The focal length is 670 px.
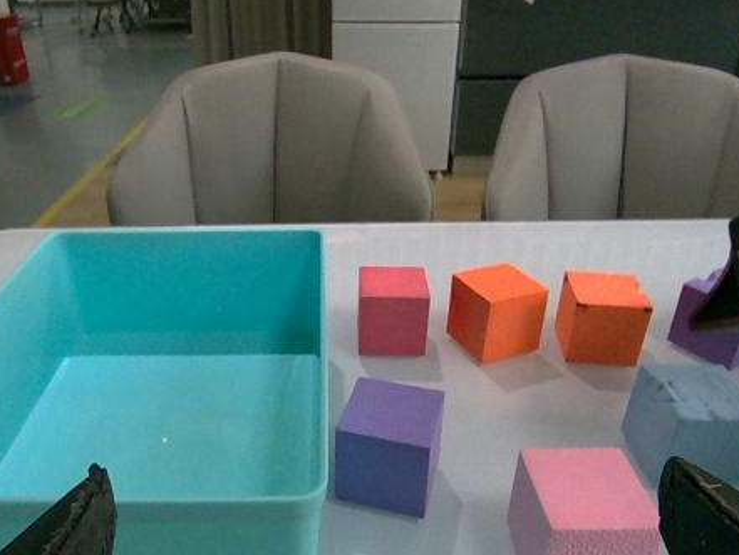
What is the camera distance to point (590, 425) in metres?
0.52

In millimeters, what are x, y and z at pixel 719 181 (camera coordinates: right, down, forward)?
(529, -143, 1073)

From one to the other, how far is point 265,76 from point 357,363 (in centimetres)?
61.2

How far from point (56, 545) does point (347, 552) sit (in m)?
0.34

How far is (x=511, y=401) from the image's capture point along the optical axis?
54.1cm

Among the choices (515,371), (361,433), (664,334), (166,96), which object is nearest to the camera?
(361,433)

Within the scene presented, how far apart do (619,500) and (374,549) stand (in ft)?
0.47

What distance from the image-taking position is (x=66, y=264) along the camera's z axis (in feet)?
1.85

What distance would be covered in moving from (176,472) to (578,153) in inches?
33.18

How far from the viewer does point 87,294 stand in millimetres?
583

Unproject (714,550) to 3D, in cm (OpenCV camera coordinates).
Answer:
(4.5, 3.6, 8.9)

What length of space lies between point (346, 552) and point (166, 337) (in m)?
0.29

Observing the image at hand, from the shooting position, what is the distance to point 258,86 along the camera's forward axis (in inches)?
40.62

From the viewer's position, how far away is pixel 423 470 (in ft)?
1.30

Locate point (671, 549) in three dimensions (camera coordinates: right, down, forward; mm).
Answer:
(44, 40, 99)

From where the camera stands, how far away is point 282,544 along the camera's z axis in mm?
306

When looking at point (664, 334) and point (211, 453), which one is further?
point (664, 334)

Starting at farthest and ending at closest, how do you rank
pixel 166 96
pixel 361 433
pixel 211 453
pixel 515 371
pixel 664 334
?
pixel 166 96 → pixel 664 334 → pixel 515 371 → pixel 211 453 → pixel 361 433

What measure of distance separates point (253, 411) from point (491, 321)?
0.21 metres

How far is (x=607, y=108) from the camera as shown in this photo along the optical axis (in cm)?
108.5

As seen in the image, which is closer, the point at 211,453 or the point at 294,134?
the point at 211,453

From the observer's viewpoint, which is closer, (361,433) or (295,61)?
(361,433)

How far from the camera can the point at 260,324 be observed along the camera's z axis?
23.80 inches
